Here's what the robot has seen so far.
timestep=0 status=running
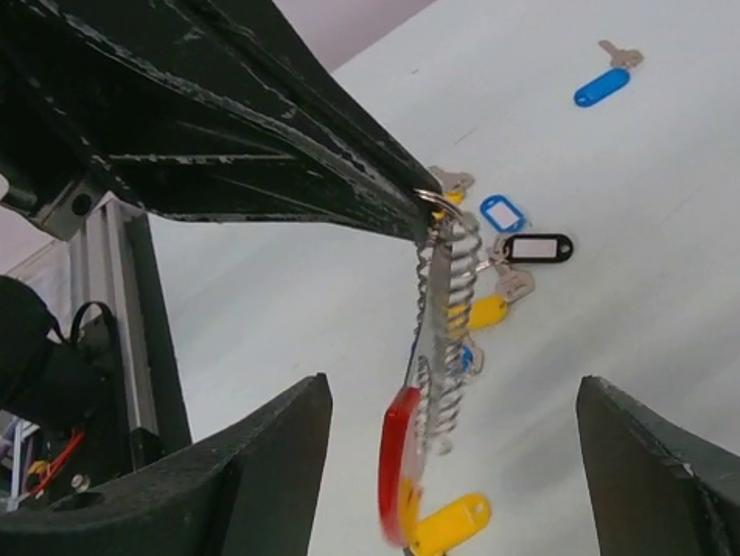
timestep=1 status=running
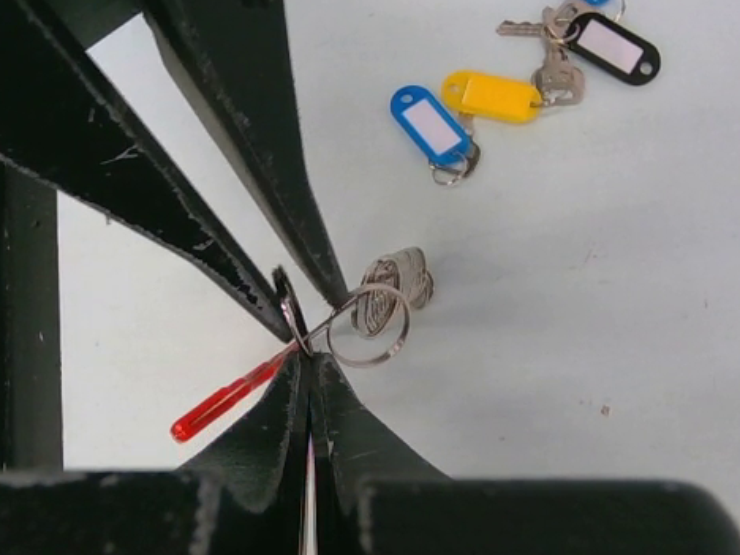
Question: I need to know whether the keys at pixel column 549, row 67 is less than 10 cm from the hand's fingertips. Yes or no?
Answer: No.

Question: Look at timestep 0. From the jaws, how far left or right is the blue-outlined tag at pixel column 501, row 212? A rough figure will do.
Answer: Right: 3 cm.

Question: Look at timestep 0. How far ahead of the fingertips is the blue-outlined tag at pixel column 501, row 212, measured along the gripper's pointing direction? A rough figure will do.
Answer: 27 cm.

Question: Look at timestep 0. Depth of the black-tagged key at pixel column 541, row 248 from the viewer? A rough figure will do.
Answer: 42 cm.

